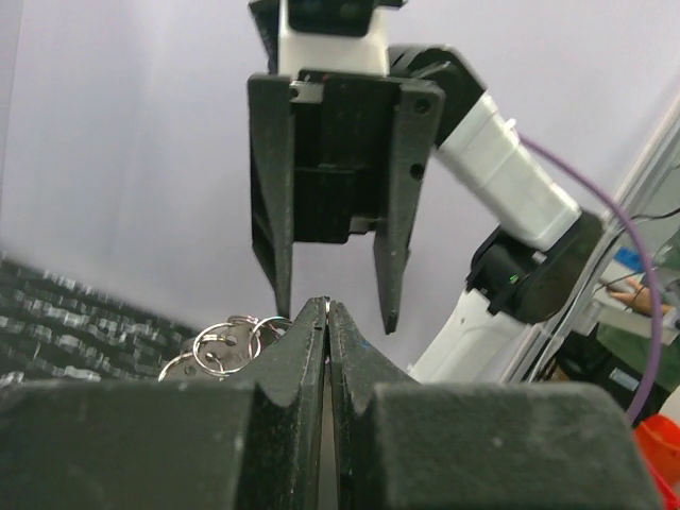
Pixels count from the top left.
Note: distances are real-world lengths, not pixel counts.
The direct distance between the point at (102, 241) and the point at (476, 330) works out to 69.3 centimeters.
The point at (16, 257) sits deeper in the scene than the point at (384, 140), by 58.1 centimeters.
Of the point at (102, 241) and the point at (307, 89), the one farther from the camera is the point at (102, 241).
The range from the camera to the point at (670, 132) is 63.9 centimeters.
